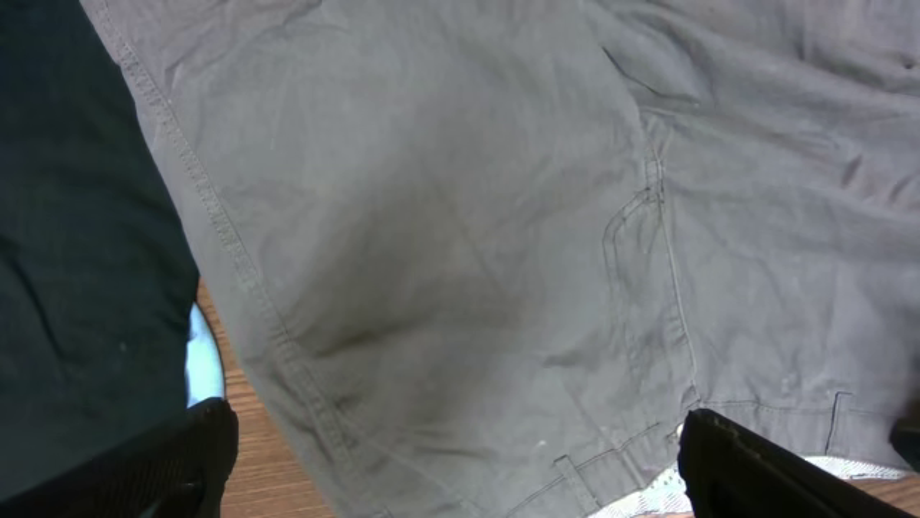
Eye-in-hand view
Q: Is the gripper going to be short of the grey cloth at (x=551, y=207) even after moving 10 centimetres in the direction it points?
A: Yes
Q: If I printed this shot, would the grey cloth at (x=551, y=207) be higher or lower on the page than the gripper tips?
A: Higher
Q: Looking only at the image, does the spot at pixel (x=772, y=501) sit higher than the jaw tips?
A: No
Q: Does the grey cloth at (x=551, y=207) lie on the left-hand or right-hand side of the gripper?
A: right
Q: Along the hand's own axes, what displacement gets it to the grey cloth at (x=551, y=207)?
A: 6.4 centimetres to the right, 4.2 centimetres down, 24.9 centimetres forward
